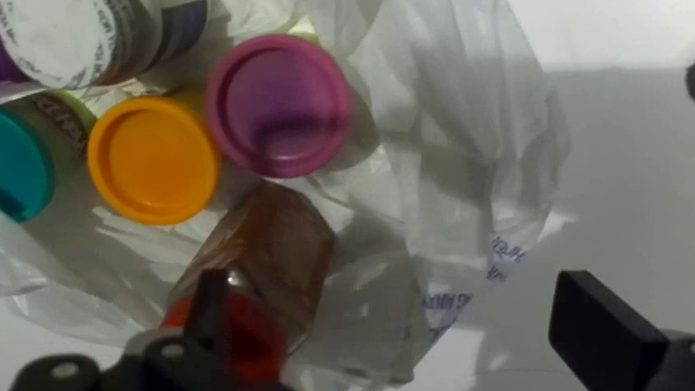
- If I'm looking through this camera, how far away is the pink-lidded tub near (x=280, y=105) (centimetres)? Digits only.
= 21.1
- If I'm looking through this camera, how far away is the orange-lidded tub near (x=154, y=160) (centimetres)? Digits only.
= 22.6
- If I'm looking through this camera, how far away is the white-capped jar near (x=58, y=20) (centimetres)? Digits only.
= 17.4
- If I'm looking through this camera, how far away is the point at (x=165, y=344) (centimetres)? Digits only.
= 11.2
- If I'm looking through this camera, how far away is the point at (x=16, y=233) (centimetres)? Digits only.
= 22.7
- If I'm looking through this camera, how far away is the point at (x=309, y=125) (centimetres)? Digits only.
= 21.3
- What is the distance between the camera and the point at (x=530, y=123) (centimetres)? Digits only.
= 22.7
